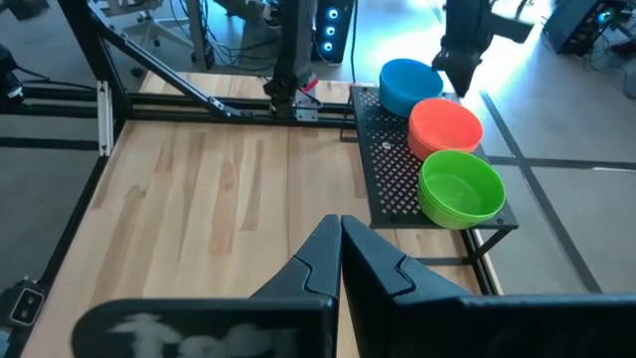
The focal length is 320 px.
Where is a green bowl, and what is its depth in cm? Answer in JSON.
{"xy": [460, 182], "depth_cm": 51.5}
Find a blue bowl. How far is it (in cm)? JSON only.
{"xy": [411, 84], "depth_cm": 63.7}
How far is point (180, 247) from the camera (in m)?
0.57
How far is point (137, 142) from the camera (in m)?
0.71
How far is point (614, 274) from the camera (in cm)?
160.0
